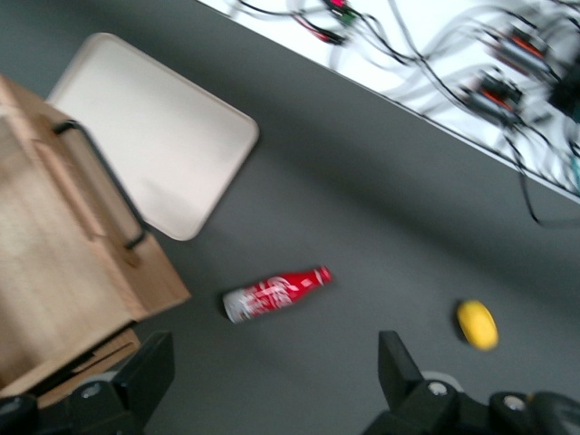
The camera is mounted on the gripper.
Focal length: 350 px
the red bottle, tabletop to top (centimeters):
4.0
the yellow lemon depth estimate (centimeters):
59.7
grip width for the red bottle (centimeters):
5.3
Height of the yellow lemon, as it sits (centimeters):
4.7
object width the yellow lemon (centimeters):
5.5
